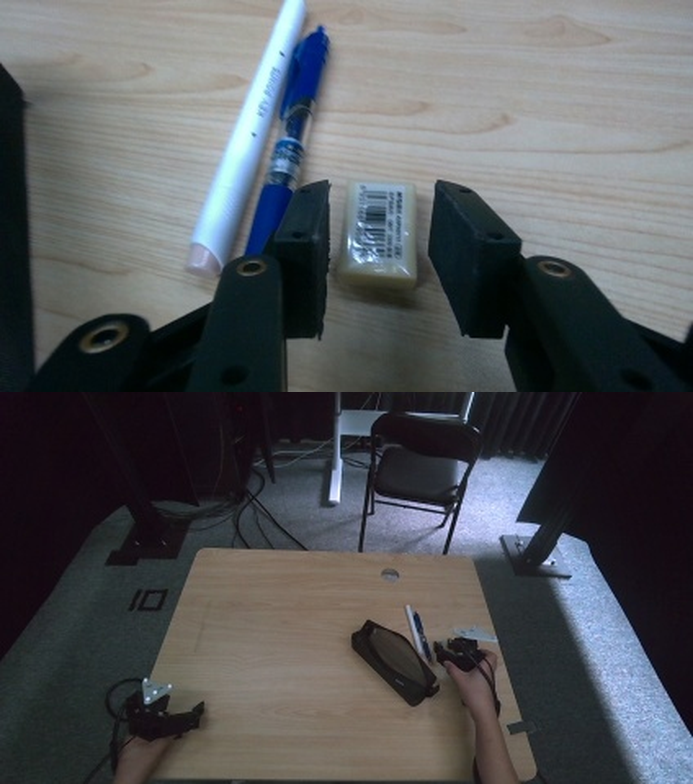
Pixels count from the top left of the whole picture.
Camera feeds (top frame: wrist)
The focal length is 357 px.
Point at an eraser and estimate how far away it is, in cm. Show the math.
Location: (380, 234)
Opposite edges: (375, 287), (386, 181)
Size in the image = sqrt((386 - 375)**2 + (287 - 181)**2) = 107 px
True size ~ 3.4 cm
Depth = focal length * true size / size in the image = 357 * 3.4 / 107 = 11.3 cm
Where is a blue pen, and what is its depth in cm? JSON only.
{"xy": [291, 139], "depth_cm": 13.0}
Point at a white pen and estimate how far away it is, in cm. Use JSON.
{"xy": [250, 129], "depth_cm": 13.3}
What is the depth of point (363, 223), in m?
0.108
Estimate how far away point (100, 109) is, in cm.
15.9
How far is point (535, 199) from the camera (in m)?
0.124
